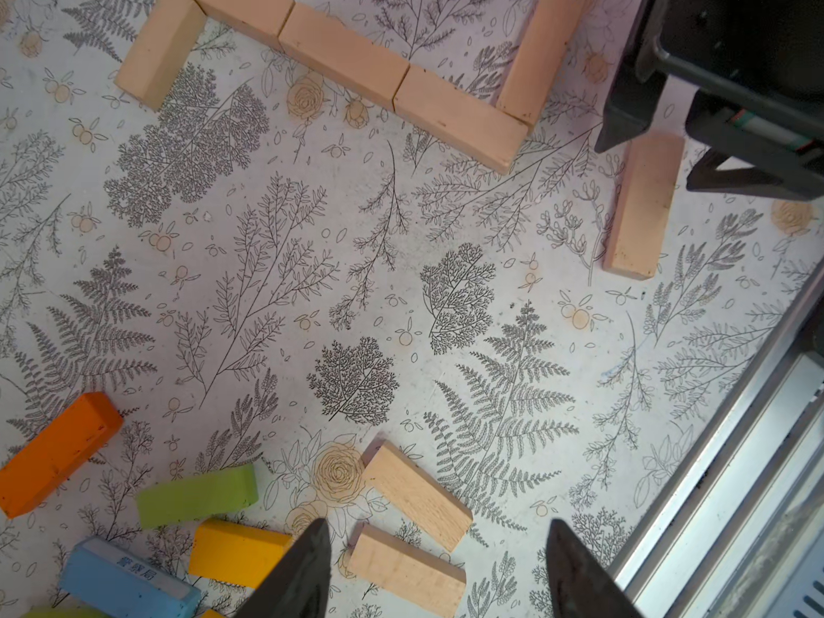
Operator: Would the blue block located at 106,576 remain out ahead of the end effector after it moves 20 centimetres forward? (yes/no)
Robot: no
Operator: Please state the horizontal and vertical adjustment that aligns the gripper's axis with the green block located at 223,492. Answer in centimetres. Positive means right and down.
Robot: -14.5, 10.8
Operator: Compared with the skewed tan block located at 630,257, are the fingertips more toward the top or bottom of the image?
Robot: bottom
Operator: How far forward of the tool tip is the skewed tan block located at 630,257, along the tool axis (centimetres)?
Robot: 16.7
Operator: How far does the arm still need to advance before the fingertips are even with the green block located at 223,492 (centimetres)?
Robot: 10.3
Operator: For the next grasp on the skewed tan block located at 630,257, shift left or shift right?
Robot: right
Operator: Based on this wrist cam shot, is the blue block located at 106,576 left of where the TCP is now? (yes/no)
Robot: yes
